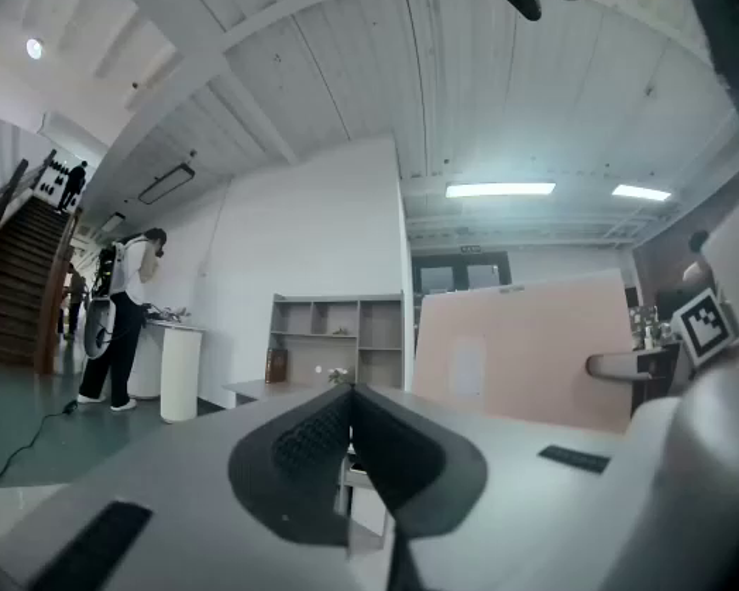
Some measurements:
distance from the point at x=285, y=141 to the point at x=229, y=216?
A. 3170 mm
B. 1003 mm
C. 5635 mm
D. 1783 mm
B.
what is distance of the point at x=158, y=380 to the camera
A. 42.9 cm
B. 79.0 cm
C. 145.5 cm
C.
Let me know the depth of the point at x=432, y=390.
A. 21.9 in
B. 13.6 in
B.
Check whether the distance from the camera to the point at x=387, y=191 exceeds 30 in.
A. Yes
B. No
A.
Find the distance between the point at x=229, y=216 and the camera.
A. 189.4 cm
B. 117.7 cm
A.
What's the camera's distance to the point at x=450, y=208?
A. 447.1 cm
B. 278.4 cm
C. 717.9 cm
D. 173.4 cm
B.
